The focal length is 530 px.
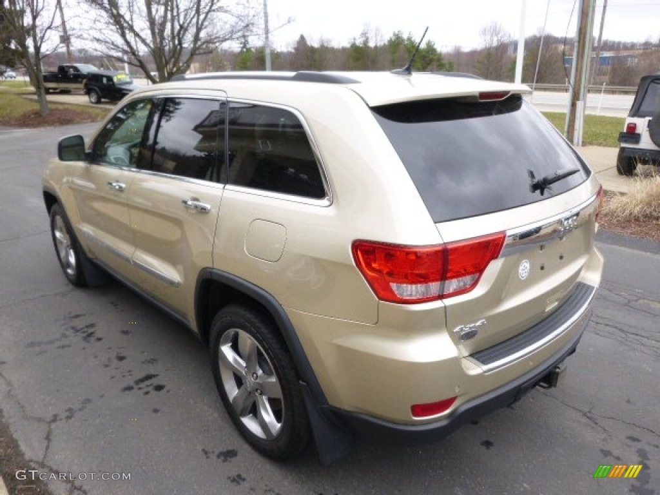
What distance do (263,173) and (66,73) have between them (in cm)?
3253

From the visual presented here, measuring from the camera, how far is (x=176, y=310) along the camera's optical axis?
3.15 m

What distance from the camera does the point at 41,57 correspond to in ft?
65.4

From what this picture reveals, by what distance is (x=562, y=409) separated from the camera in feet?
9.80

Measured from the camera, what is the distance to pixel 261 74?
268 centimetres

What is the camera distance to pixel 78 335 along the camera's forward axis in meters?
3.88

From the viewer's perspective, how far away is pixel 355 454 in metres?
2.63

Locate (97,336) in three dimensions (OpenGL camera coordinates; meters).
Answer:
(-1.71, -0.66, -3.85)

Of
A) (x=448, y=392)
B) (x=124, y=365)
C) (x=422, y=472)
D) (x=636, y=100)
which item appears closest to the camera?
(x=448, y=392)

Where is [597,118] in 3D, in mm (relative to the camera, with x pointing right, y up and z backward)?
(9763, 4711, -19141)

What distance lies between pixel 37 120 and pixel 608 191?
19.8 m

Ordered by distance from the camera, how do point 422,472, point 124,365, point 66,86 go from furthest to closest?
point 66,86, point 124,365, point 422,472

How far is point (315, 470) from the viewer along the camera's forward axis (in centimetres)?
254

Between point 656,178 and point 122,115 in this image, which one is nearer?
point 122,115

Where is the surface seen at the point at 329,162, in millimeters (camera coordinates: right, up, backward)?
(-1, 344, -2115)

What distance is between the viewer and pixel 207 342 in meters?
2.97

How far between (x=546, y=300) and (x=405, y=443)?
0.90 meters

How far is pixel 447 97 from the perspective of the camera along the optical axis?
228 centimetres

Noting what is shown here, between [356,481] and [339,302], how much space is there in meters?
1.01

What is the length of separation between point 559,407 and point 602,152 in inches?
409

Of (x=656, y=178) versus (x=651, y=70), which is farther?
(x=651, y=70)

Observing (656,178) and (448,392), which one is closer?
(448,392)

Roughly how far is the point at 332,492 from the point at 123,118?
2.86 meters
